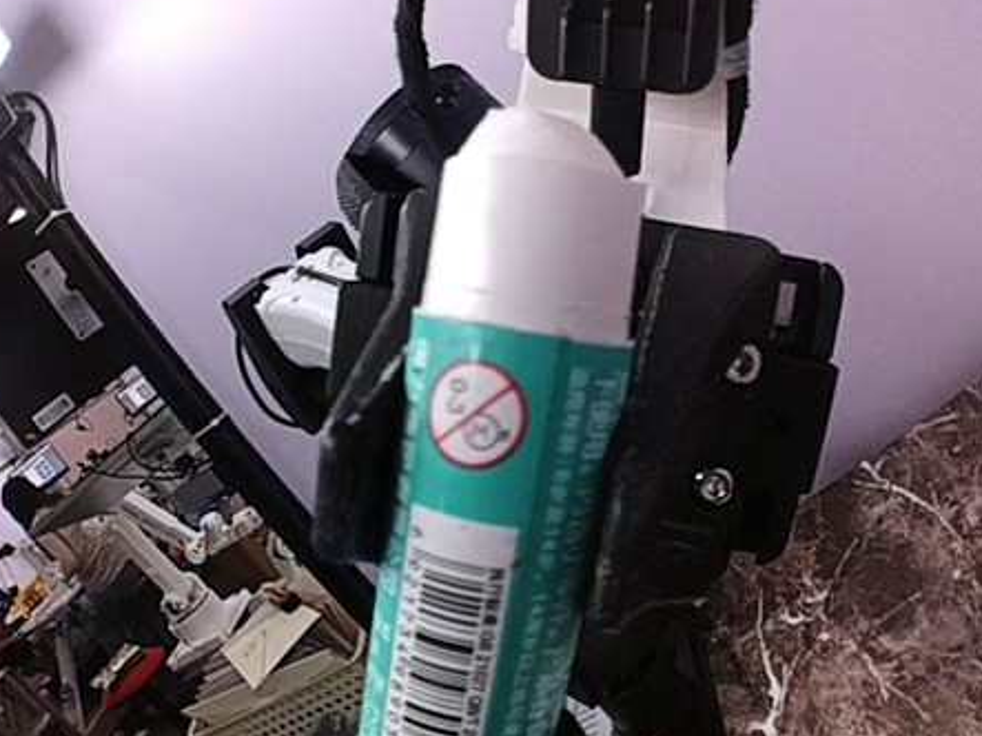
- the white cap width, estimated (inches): 0.8
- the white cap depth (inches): 2.8
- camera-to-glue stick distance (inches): 2.8
